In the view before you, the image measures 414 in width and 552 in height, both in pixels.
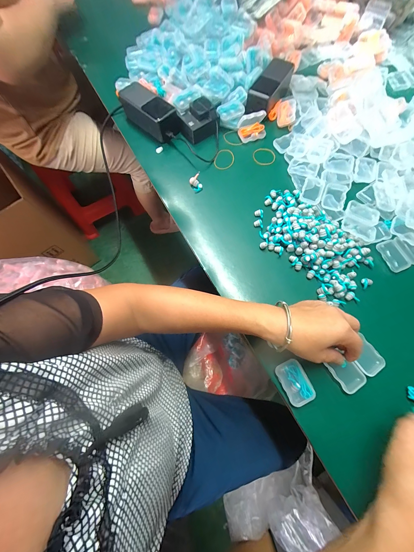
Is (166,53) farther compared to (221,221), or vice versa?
(166,53)

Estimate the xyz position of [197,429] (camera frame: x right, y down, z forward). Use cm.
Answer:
(-1.7, 29.7, 39.8)

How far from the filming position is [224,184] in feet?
1.334

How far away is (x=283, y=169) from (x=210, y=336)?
0.439m

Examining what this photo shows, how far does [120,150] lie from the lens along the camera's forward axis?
26.61 inches

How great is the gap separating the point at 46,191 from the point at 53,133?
2.167 feet

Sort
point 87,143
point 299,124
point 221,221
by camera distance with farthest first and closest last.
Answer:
point 87,143 → point 299,124 → point 221,221

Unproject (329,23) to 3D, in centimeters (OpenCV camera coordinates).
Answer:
(31.1, -64.1, 52.4)

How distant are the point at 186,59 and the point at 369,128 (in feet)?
1.360

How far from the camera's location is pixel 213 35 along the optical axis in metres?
0.481

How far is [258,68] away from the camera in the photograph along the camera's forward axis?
439 millimetres

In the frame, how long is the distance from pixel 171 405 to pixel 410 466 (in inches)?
11.91

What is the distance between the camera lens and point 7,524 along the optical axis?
13.0 centimetres

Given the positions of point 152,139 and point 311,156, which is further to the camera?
point 152,139

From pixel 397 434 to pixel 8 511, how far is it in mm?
349

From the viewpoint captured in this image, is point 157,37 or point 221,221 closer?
point 221,221

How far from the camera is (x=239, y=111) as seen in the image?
42.5cm

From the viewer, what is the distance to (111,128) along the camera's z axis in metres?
0.764

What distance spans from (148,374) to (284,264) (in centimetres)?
28.6

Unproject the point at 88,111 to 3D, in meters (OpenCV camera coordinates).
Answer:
(-0.430, -0.597, 0.754)

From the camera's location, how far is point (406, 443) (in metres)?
0.217

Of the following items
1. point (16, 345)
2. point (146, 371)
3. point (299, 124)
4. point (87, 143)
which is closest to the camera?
point (16, 345)

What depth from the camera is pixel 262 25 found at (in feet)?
1.612
